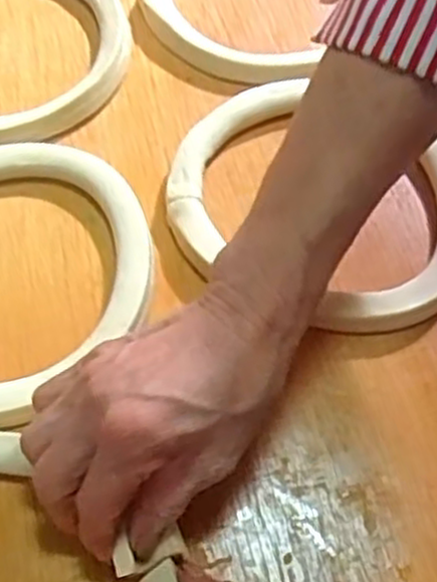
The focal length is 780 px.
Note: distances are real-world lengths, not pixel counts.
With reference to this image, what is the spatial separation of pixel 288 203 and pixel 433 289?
0.128 m

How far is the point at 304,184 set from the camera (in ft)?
1.108

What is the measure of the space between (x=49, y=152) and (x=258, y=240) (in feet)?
0.616

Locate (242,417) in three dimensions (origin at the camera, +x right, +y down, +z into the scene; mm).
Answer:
(10, 53, 324)

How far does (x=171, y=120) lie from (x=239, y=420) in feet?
0.848

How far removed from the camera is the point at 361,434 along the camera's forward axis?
403 mm

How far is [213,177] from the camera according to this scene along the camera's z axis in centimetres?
48.7

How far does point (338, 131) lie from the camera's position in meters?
0.334

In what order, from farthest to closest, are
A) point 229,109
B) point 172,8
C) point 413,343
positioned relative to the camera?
point 172,8, point 229,109, point 413,343

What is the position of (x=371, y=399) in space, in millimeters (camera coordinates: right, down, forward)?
(81, 57, 414)

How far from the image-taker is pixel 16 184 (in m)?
0.477

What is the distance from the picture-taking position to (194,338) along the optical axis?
33.3 centimetres

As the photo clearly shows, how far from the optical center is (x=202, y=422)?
0.316 m

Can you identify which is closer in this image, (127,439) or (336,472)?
(127,439)

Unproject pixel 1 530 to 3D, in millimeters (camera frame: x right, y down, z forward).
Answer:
(-104, 114, 370)

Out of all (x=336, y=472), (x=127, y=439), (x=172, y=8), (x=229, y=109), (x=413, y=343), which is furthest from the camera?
(x=172, y=8)

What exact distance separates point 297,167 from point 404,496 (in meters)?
0.171

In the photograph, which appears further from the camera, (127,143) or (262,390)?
(127,143)

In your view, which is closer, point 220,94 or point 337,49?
point 337,49

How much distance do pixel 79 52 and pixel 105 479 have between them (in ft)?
1.113

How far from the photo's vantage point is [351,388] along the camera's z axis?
1.367 ft

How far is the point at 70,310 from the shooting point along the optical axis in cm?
43.6

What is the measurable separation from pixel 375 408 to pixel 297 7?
31.9 centimetres
